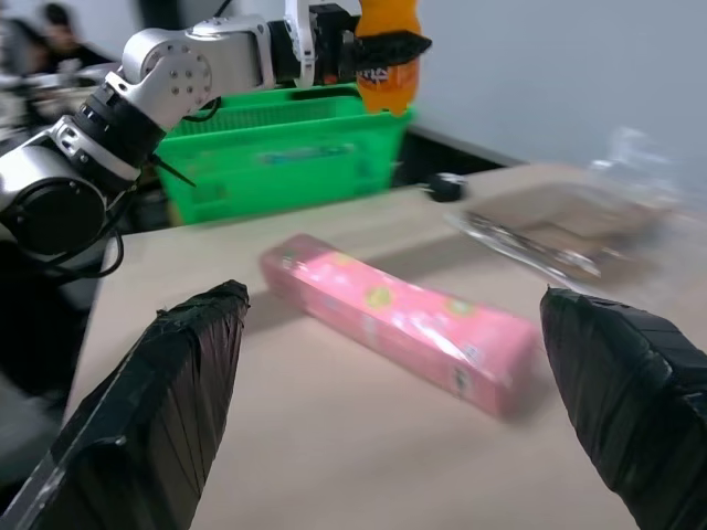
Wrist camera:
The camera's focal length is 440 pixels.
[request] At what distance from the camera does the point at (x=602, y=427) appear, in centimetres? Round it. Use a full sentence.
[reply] Measured from the camera, the point at (x=602, y=427) is 7 centimetres away.
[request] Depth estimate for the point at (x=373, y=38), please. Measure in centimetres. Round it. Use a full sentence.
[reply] Along the camera's viewing axis, the point at (x=373, y=38) is 36 centimetres out.
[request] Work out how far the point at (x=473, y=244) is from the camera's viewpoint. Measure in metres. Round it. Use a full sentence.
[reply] The z-distance from the camera to the point at (x=473, y=244) is 0.53 metres.
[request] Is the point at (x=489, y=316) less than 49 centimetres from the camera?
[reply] Yes
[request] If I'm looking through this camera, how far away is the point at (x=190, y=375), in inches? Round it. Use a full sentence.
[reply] From the viewpoint of this photo, the point at (x=190, y=375) is 3 inches away.
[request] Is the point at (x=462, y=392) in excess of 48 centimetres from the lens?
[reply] No
